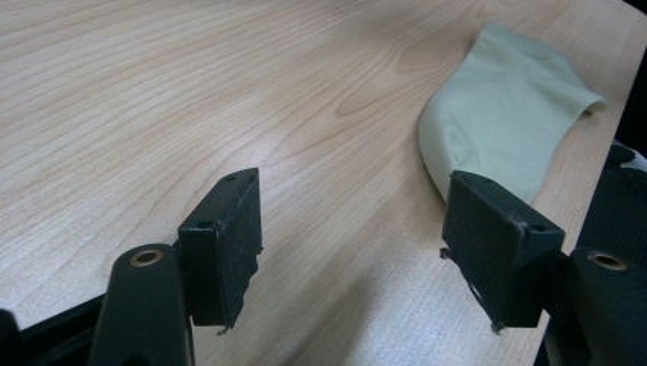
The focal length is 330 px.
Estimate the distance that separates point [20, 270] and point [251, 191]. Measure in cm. 7.6 centimetres
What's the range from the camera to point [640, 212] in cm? 20.2 centimetres
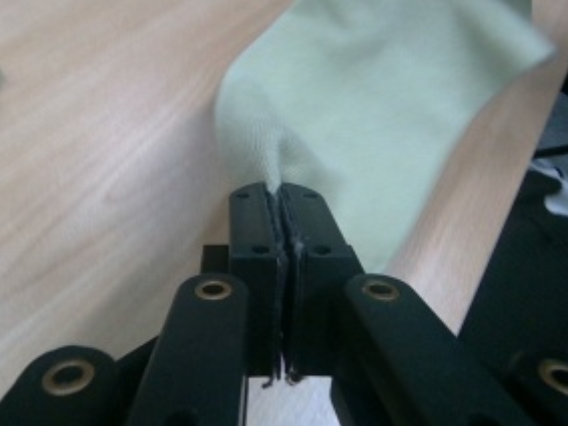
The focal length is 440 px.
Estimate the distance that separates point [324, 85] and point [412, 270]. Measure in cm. 7.8 centimetres
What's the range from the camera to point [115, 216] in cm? 14.6 centimetres
